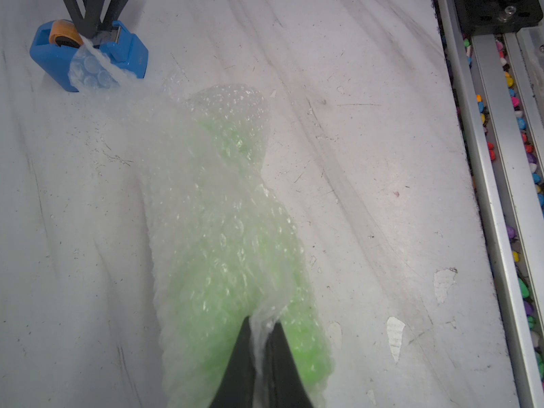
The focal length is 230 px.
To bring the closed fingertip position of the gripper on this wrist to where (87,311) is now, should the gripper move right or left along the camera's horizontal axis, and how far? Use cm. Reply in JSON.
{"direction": "left", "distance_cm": 17.6}

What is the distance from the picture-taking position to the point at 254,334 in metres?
0.085

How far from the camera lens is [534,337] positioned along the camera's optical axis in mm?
183

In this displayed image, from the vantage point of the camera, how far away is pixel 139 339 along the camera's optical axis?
20.6cm

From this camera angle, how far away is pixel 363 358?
18.6 centimetres

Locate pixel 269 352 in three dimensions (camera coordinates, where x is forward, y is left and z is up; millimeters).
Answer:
(77, 1, -47)

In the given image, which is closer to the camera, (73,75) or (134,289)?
(134,289)

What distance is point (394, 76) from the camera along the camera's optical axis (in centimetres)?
25.1

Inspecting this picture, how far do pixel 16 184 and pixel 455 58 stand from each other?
0.521m

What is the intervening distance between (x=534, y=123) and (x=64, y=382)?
0.492 meters

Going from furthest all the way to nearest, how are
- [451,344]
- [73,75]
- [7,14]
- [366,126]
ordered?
[7,14]
[73,75]
[366,126]
[451,344]

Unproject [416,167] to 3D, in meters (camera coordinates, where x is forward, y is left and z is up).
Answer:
(0.223, -0.138, 0.033)

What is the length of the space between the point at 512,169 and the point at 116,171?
15.73 inches

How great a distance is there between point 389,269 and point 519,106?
20.7cm

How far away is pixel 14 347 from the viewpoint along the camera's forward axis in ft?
0.705

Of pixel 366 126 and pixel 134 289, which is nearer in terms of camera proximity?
pixel 134 289

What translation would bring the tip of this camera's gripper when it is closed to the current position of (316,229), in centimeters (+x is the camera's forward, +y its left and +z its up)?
(12.0, -4.4, 2.7)

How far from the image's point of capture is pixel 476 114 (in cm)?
23.3

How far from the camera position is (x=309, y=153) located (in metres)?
0.237

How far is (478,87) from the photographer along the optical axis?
242 mm

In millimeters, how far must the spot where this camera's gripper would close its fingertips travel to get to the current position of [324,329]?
119

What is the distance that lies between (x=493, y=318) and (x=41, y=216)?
1.456 feet

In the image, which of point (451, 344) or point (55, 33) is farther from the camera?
point (55, 33)

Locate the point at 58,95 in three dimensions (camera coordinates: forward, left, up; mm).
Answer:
(294, 285, 135)

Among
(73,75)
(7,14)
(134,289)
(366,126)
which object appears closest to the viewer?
(134,289)

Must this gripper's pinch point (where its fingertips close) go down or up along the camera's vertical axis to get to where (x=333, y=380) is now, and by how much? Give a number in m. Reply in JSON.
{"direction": "down", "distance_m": 0.082}

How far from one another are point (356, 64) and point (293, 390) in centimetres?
29.3
